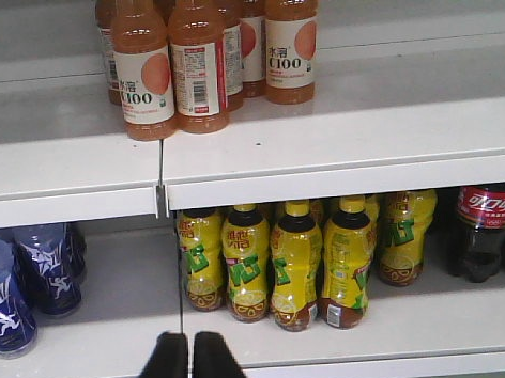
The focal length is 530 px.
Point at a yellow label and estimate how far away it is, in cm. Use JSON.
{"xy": [349, 248], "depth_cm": 67.8}
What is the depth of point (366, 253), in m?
0.685
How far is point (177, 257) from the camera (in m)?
0.942
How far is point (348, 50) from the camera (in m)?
0.816
